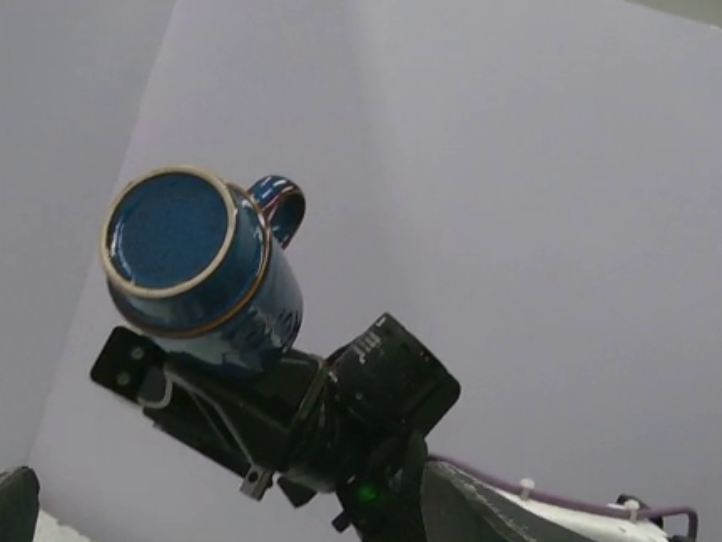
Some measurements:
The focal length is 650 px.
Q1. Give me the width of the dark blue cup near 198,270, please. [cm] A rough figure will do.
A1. Just about 7cm.

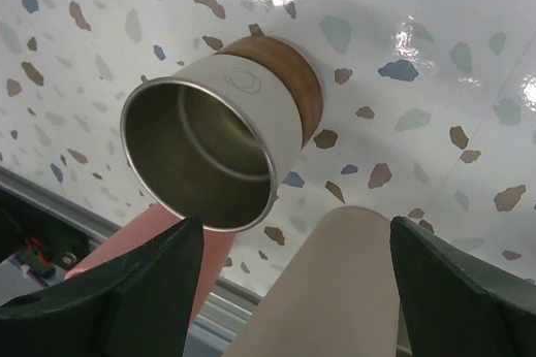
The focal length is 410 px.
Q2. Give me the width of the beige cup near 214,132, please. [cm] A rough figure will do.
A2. Just about 7cm.

